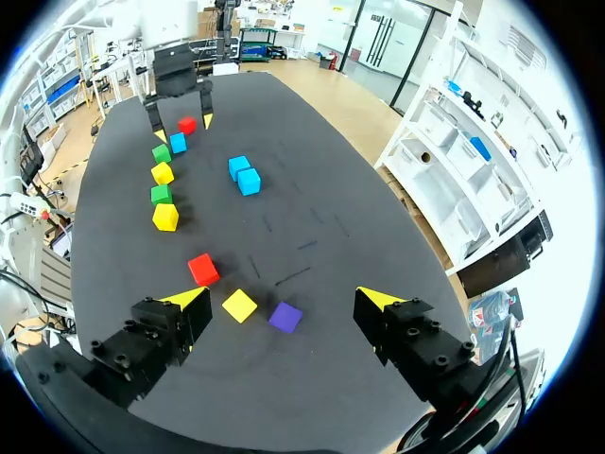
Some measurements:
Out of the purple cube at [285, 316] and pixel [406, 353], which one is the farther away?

The purple cube at [285, 316].

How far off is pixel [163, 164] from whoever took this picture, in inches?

Roughly 11.7in.

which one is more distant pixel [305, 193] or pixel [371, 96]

Pixel [371, 96].

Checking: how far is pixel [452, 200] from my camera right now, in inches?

Roughly 53.7in.

